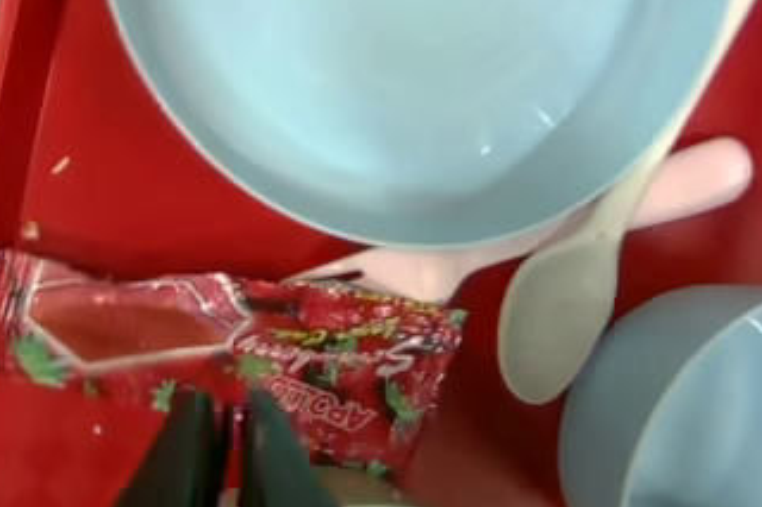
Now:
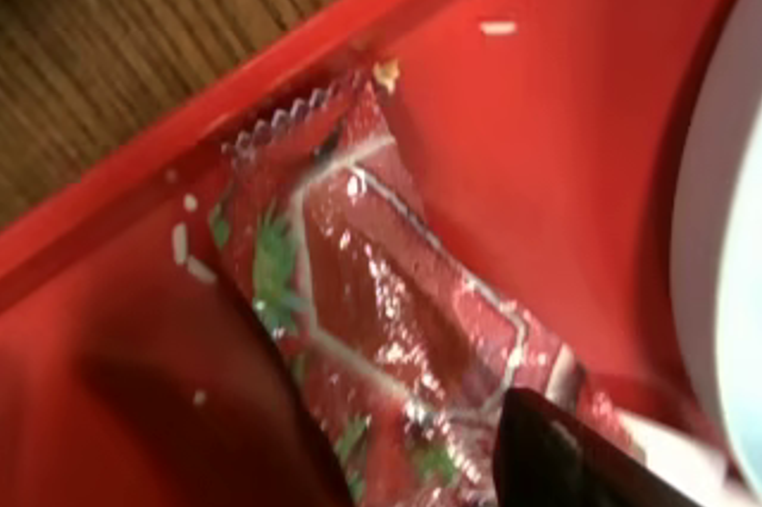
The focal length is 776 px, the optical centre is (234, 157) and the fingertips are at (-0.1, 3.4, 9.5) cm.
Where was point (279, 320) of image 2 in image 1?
[56, 377]
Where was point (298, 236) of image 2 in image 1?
[40, 333]
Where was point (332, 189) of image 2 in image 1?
[36, 303]
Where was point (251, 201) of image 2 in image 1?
out of view
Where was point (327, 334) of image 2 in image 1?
[97, 362]
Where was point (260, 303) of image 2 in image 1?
[39, 377]
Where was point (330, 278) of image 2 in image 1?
[73, 339]
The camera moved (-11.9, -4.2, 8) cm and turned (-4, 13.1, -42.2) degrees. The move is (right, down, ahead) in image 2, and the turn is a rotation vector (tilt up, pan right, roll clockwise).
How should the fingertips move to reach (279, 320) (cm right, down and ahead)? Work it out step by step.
In image 1: (56, 377)
Lens distortion: small
Corrected for the turn = (56, 377) rotated by (4, -13.1, 42.2) degrees = (-222, 86)
Parallax in x = -222 - 279 = -501 px
Pixels from centre = -222 - 234 = -456 px
Depth = (focal length * move right - pixels from centre * move ahead) / parallax = (776 * (-11.9) - (-456) * 8) / (-501) = (-9234.4 - (-3648)) / (-501) = -5586.4 / (-501) = 11.2 cm
Right of the camera = (x - centre x) * depth / focal length = (279 - 234) * 11.2 / 776 = 0.6 cm
Down from the camera = (y - centre y) * depth / focal length = (320 - 157) * 11.2 / 776 = 2.4 cm
From the fingertips = (right, down, depth) - fingertips = (0.6, 2.4, 11.2) - (-0.1, 3.4, 9.5) = (0.7, -1.0, 1.7) cm
Between the fingers? no
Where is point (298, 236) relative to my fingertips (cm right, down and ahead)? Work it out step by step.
In image 1: (40, 333)
Lens distortion: small
Corrected for the turn = (40, 333) rotated by (4, -13.1, 42.2) degrees = (-204, 38)
Parallax in x = -204 - 298 = -502 px
Pixels from centre = -204 - 234 = -438 px
Depth = (focal length * move right - pixels from centre * move ahead) / parallax = (776 * (-11.9) - (-438) * 8) / (-502) = (-9234.4 - (-3504)) / (-502) = -5730.4 / (-502) = 11.4 cm
Right of the camera = (x - centre x) * depth / focal length = (298 - 234) * 11.4 / 776 = 0.9 cm
Down from the camera = (y - centre y) * depth / focal length = (236 - 157) * 11.4 / 776 = 1.2 cm
From the fingertips = (right, down, depth) - fingertips = (0.9, 1.2, 11.4) - (-0.1, 3.4, 9.5) = (1.0, -2.2, 1.9) cm
Between the fingers? no
